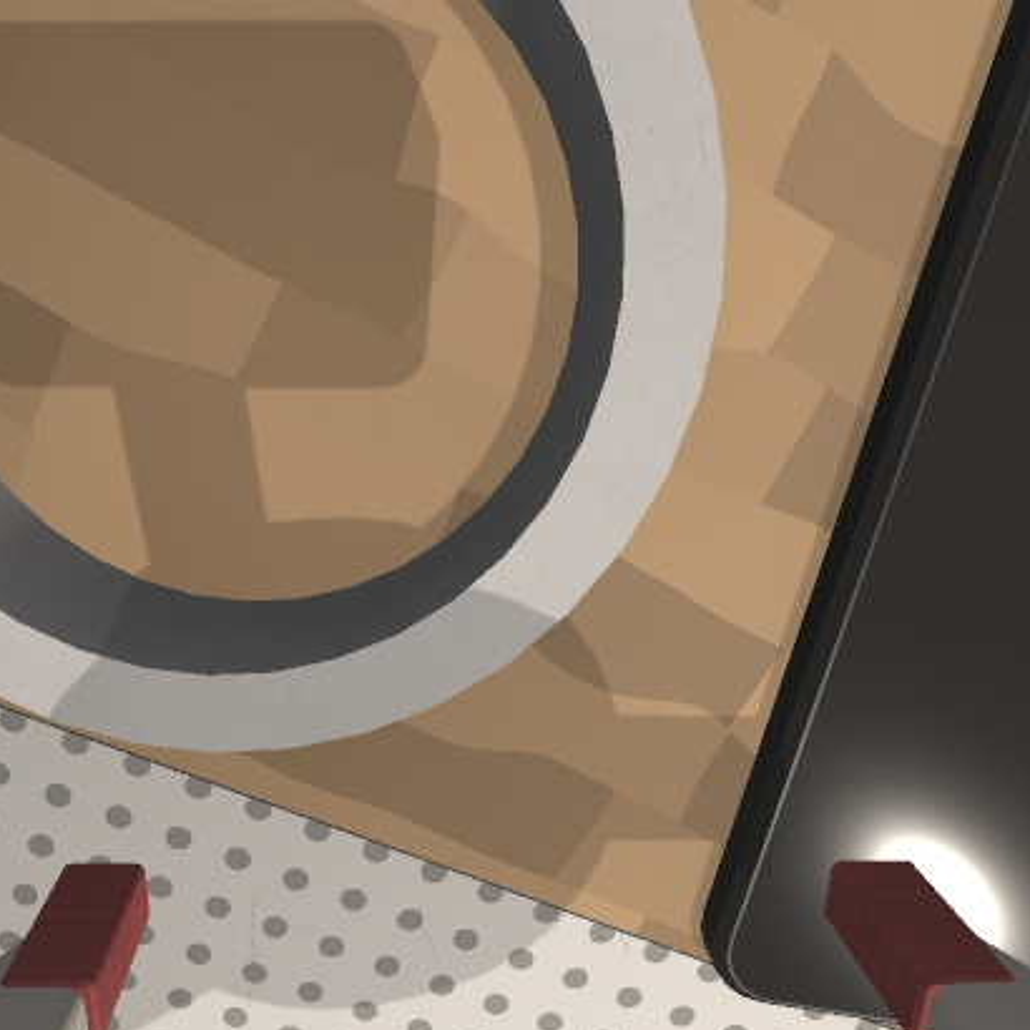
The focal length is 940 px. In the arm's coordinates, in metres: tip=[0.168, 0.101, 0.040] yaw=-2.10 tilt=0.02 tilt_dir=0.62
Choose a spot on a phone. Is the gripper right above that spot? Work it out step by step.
Phone: pixel (1013, 563)
Spot straight below the gripper: (470, 761)
Error right in the image ≈ 0.060 m
Error up in the image ≈ 0.030 m
Image right, in the arm's axes = (cos(yaw), sin(yaw)) = (cos(-2.10), sin(-2.10)) = (-0.505, -0.863)
Image up, in the arm's axes = (-sin(yaw), cos(yaw)) = (0.863, -0.505)
Move = error right · image right + error up · image up = 0.060 · (-0.505, -0.863) + 0.030 · (0.863, -0.505) = (-0.004, -0.067) m
Target = tip + move = (0.168, 0.101) + (-0.004, -0.067) = (0.164, 0.034) m
Length of the move = √((-0.004)² + (-0.067)²) = 0.067 m
Lined up (within 0.02 m)? 0.067 ≥ 0.02, so no
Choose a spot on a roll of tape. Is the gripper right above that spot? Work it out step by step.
Roll of tape: pixel (23, 596)
Spot straight below the gripper: (470, 761)
Error right in the image ≈ -0.048 m
Error up in the image ≈ 0.029 m
Image right, in the arm's axes = (cos(yaw), sin(yaw)) = (cos(-2.10), sin(-2.10)) = (-0.505, -0.863)
Image up, in the arm's axes = (-sin(yaw), cos(yaw)) = (0.863, -0.505)
Move = error right · image right + error up · image up = -0.048 · (-0.505, -0.863) + 0.029 · (0.863, -0.505) = (0.049, 0.027) m
Target = tip + move = (0.168, 0.101) + (0.049, 0.027) = (0.217, 0.128) m
Length of the move = √(0.049² + 0.027²) = 0.056 m
Lined up (within 0.02 m)? 0.056 ≥ 0.02, so no
